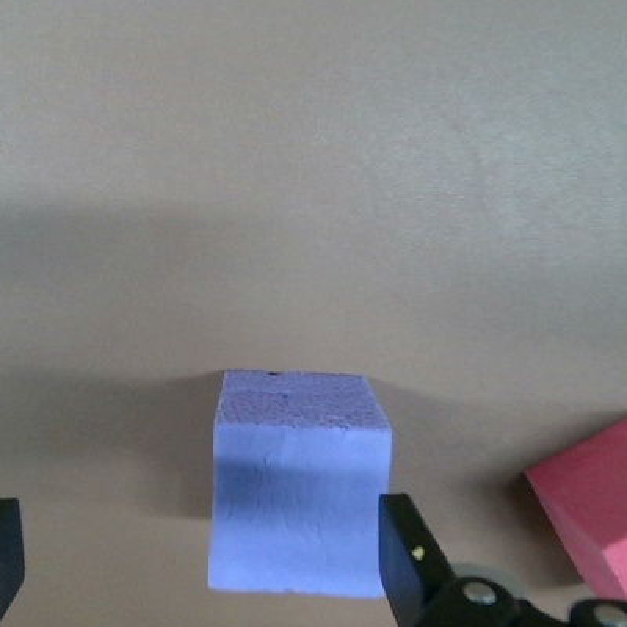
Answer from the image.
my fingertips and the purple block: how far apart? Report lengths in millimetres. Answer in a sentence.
The Euclidean distance from the gripper fingertips to the purple block is 45mm.
